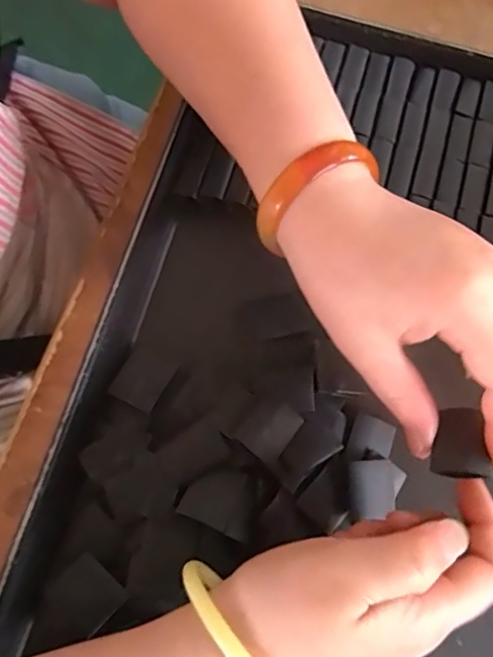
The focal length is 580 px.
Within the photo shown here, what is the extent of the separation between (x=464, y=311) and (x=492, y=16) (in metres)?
0.30

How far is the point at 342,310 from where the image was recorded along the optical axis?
0.780ft

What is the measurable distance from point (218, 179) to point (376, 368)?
162mm

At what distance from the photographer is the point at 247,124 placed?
0.27 metres

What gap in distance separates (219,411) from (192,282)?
3.49 inches

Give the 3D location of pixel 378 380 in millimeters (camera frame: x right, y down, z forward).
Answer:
(57, 23, 241)

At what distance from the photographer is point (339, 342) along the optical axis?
247 mm

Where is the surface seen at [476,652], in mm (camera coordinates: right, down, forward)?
(115, 163, 272)

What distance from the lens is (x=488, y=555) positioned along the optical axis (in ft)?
0.71

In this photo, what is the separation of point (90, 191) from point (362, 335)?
0.29 metres

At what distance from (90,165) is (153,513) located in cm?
28.2

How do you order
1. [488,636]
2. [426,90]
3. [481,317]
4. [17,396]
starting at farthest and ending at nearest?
[17,396] > [426,90] > [488,636] > [481,317]

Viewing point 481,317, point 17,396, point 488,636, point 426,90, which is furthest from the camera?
point 17,396

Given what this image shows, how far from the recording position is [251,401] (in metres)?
0.30

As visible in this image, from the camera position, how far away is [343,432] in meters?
0.30

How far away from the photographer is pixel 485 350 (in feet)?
0.69

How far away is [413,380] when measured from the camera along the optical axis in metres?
0.23

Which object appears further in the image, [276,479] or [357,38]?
[357,38]

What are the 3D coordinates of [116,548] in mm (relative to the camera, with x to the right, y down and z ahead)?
(-63, 109, 289)

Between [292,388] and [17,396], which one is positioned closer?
[292,388]

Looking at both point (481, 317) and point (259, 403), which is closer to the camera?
point (481, 317)

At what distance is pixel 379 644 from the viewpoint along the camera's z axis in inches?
7.59

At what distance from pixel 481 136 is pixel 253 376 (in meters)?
0.21
